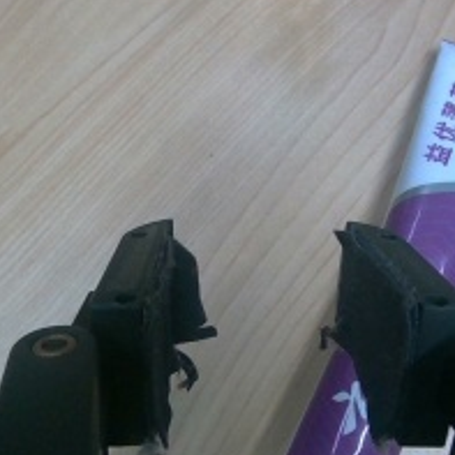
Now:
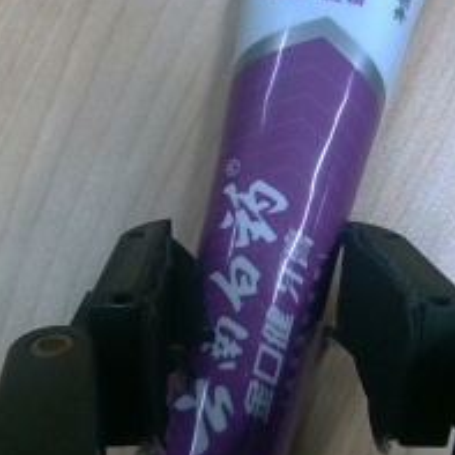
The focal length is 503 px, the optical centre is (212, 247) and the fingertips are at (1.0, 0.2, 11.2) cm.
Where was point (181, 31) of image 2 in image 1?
[345, 181]
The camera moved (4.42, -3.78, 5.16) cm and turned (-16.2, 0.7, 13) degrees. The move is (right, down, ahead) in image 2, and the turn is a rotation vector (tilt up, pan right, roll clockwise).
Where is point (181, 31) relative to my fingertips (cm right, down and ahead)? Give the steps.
Same point in image 1: (345, 181)
Lens distortion: small
With the camera's turn undone = (345, 181) rotated by (16.2, -0.7, -13) degrees = (313, -3)
Disparity in x = 313 - 181 = 132 px
Pixels from centre = 313 - 212 = 101 px
Depth = (focal length * move right - pixels from centre * move ahead) / disparity = (503 * 4.42 - 101 * 5.16) / 132 = (2223.26 - 521.16) / 132 = 1702.1 / 132 = 12.9 cm
Right of the camera = (x - centre x) * depth / focal length = (181 - 212) * 12.9 / 503 = -0.8 cm
Down from the camera = (y - centre y) * depth / focal length = (31 - 247) * 12.9 / 503 = -5.5 cm
Offset = (right, down, depth) - fingertips = (-0.8, -5.5, 12.9) - (1.0, 0.2, 11.2) = (-1.8, -5.7, 1.7) cm
Would closing now pinch that exact spot? no
